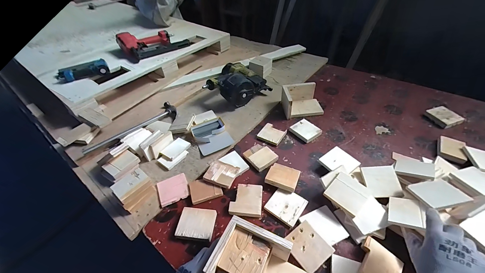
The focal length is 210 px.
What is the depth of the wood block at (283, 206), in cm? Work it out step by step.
Endpoints: (272, 195), (300, 215)
Real span ≈ 9.8 cm
Span in pixels = √((300 − 272)² + (215 − 195)²) = 34 px
Distance from the camera = focal length × real span ÷ span in pixels = 210 × 9.8 ÷ 34 = 60.5 cm
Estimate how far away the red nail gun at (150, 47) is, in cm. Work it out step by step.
Endpoints: (119, 46), (194, 43)
Real span ≈ 41.2 cm
Span in pixels = √((194 − 119)² + (46 − 43)²) = 75 px
Distance from the camera = focal length × real span ÷ span in pixels = 210 × 41.2 ÷ 75 = 115.4 cm
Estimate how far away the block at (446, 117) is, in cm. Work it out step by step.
Endpoints: (423, 113), (464, 120)
Real span ≈ 16.1 cm
Span in pixels = √((464 − 423)² + (120 − 113)²) = 42 px
Distance from the camera = focal length × real span ÷ span in pixels = 210 × 16.1 ÷ 42 = 80.5 cm
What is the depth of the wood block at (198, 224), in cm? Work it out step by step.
Endpoints: (178, 222), (214, 226)
Real span ≈ 9.7 cm
Span in pixels = √((214 − 178)² + (226 − 222)²) = 36 px
Distance from the camera = focal length × real span ÷ span in pixels = 210 × 9.7 ÷ 36 = 56.6 cm
